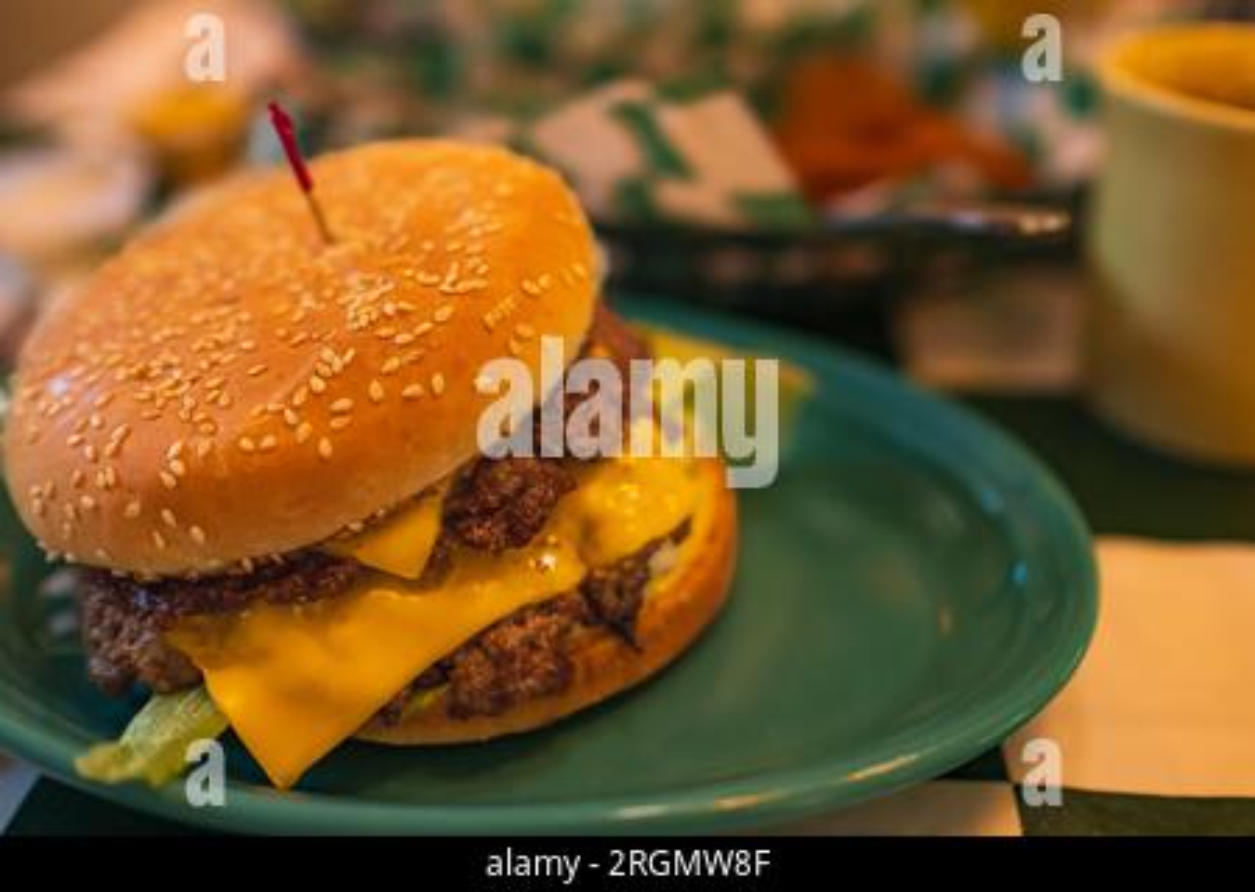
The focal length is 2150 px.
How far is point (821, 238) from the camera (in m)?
0.483
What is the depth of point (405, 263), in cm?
37.8
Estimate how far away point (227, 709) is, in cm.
35.3
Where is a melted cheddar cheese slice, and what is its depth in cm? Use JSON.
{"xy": [408, 620], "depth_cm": 36.2}
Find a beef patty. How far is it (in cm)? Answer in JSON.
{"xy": [536, 642], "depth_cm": 37.0}
